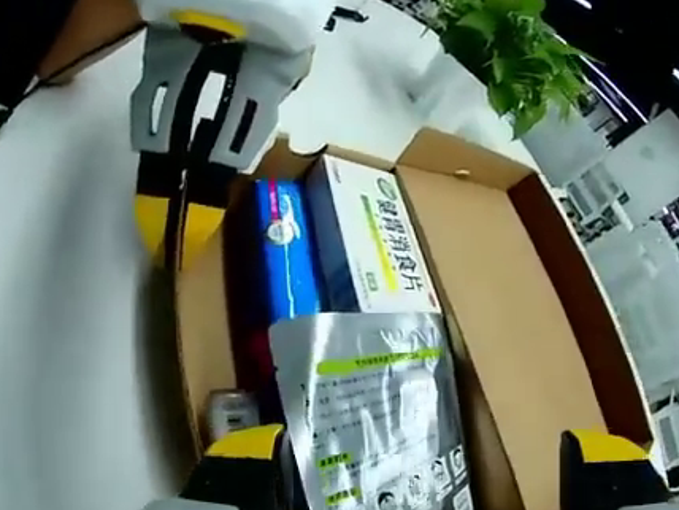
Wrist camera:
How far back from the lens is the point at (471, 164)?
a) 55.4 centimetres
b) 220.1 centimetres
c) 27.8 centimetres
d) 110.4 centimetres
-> c
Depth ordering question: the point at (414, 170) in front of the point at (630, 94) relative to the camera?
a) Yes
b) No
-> a
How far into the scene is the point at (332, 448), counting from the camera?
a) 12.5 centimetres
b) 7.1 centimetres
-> a
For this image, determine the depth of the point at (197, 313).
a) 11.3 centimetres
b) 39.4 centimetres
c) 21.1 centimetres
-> c
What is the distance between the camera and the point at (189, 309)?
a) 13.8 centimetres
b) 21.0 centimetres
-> b
